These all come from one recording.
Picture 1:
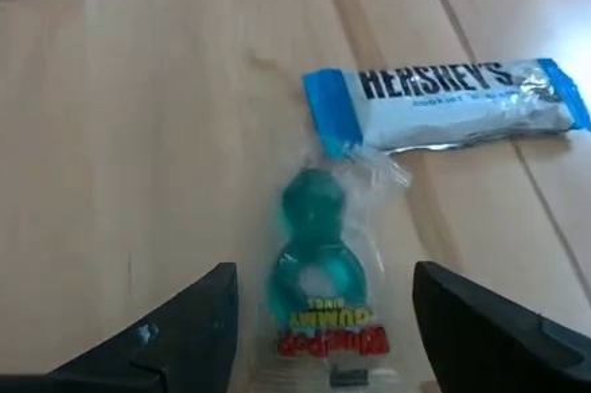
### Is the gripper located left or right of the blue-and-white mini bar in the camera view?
left

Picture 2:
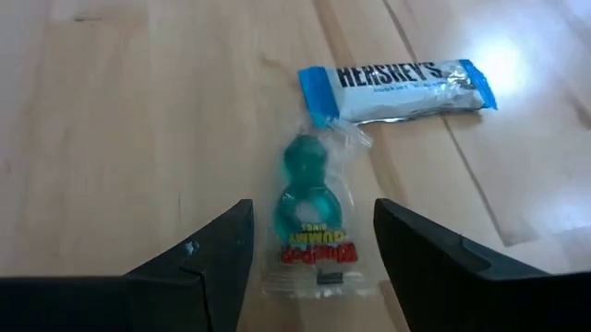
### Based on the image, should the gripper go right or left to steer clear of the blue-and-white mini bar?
left

